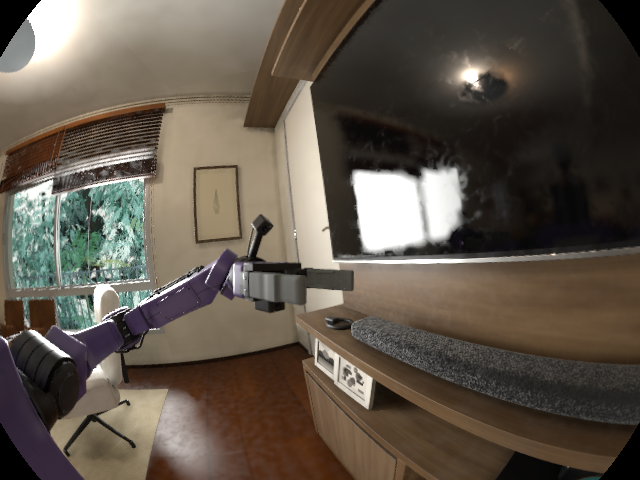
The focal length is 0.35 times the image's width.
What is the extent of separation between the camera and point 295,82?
1.411m

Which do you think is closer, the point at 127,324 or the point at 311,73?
the point at 127,324

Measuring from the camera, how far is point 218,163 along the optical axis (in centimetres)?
182.4

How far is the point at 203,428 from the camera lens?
789 mm

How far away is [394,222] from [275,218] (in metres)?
1.643

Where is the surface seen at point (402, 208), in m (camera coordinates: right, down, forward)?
(0.183, -0.070, 0.467)

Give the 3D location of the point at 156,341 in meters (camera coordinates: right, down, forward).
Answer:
(-1.450, 0.900, 1.449)

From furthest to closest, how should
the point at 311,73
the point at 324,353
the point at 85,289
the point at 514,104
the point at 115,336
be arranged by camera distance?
1. the point at 85,289
2. the point at 311,73
3. the point at 324,353
4. the point at 115,336
5. the point at 514,104

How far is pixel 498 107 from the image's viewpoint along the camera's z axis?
8.85 inches

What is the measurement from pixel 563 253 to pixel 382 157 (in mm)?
437

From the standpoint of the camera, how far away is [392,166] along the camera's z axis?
18.77 inches

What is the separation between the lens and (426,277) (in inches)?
19.63

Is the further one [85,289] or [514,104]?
[85,289]

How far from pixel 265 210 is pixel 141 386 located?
191.3 cm

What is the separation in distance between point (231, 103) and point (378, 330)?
7.926ft

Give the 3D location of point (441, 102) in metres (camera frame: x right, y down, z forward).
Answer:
(0.231, -0.262, 0.321)

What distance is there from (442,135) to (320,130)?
0.537 m

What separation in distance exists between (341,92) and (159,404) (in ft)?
6.446

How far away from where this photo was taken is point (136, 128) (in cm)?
140.9

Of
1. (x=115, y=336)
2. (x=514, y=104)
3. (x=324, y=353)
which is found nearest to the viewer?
(x=514, y=104)

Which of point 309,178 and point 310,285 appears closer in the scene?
point 310,285

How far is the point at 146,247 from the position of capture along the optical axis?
1500 millimetres

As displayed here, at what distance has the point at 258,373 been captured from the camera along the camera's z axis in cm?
147.2
